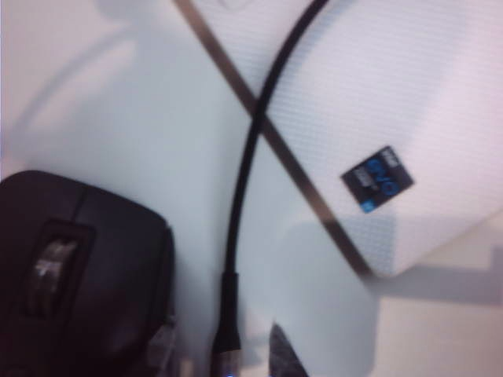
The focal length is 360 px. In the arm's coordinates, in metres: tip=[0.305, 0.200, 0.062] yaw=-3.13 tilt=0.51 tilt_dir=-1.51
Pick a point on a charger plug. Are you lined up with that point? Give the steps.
Charger plug: at (225, 334)
Going straight down, the gripper lands at: (230, 302)
Offset right in the image ≈ -0.001 m
Offset up in the image ≈ -0.010 m
Image right, in the arm's axes = (cos(yaw), sin(yaw)) = (cos(-3.13), sin(-3.13)) = (-1.000, -0.012)
Image up, in the arm's axes = (-sin(yaw), cos(yaw)) = (0.012, -1.000)
Move = offset right · image right + offset up · image up = -0.001 · (-1.000, -0.012) + (-0.010) · (0.012, -1.000) = (0.001, 0.010) m
New position = tip + move = (0.305, 0.200) + (0.001, 0.010) = (0.306, 0.210) m
Length of the move = √(0.001² + 0.010²) = 0.010 m
Lined up (within 0.02 m)? 0.010 < 0.02, so yes
